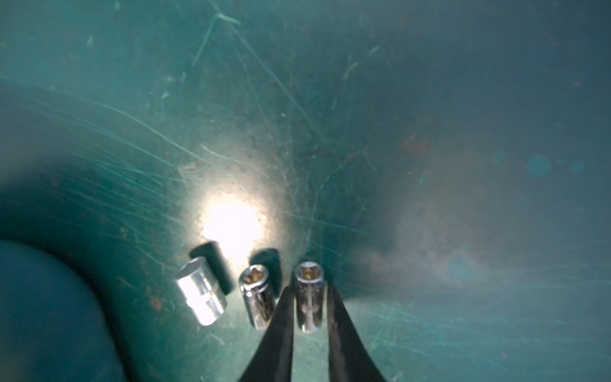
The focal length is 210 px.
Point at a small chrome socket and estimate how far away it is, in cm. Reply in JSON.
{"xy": [255, 287], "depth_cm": 8.3}
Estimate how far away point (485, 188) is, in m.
0.079
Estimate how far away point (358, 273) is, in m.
0.092
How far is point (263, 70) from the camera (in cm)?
7.1
